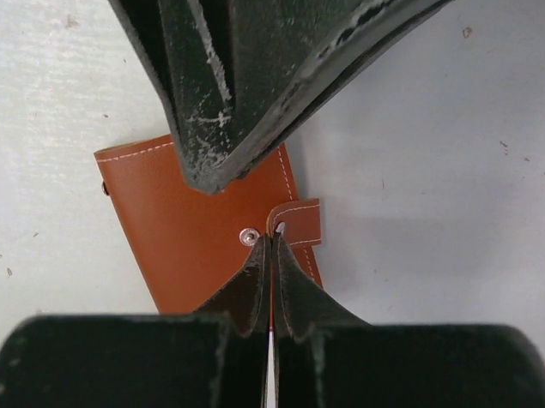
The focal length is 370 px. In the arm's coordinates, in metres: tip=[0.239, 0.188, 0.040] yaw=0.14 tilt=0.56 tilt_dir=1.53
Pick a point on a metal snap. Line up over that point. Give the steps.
Metal snap: at (248, 232)
Where the gripper would land: (267, 228)
Gap right in the image ≈ -0.008 m
Gap up in the image ≈ -0.001 m
Image right, in the arm's axes = (cos(yaw), sin(yaw)) = (cos(0.14), sin(0.14)) = (0.990, 0.140)
Image up, in the arm's axes = (-sin(yaw), cos(yaw)) = (-0.140, 0.990)
Move = gap right × image right + gap up × image up = -0.008 × (0.990, 0.140) + (-0.001) × (-0.140, 0.990) = (-0.008, -0.002) m
Goal = tip + move = (0.239, 0.188) + (-0.008, -0.002) = (0.231, 0.186) m
Distance to move = √((-0.008)² + (-0.002)²) = 0.008 m
Lined up before the move (within 0.02 m)? 0.008 < 0.02, so yes
